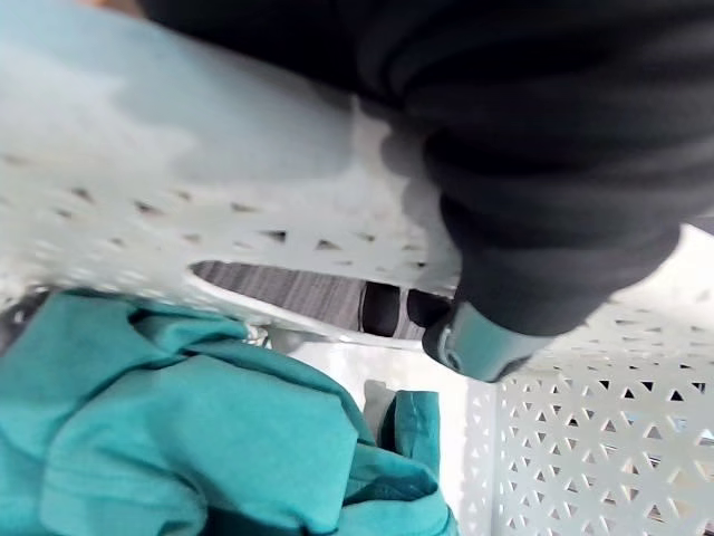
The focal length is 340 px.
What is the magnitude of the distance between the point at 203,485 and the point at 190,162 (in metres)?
0.110

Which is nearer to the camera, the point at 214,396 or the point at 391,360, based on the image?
the point at 214,396

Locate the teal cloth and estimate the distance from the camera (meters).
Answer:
(169, 424), 0.113 meters

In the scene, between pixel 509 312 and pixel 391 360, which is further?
pixel 391 360

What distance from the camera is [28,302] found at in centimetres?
13.1

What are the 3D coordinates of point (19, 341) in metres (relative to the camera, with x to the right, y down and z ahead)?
(-0.120, 0.023, 0.115)

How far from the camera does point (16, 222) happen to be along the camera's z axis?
79 mm

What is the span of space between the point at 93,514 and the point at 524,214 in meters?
0.146

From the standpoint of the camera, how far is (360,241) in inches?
2.79

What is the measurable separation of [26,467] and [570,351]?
211 mm

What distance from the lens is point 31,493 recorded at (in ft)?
0.337

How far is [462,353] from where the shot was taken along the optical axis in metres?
0.083

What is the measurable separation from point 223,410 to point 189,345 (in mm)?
32

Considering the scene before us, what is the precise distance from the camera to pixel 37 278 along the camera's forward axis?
0.397 feet

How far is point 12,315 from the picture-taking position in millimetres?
128

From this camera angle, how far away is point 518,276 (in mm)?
53

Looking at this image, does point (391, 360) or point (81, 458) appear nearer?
point (81, 458)

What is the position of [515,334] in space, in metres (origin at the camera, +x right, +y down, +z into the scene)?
(0.029, 0.012, 0.067)
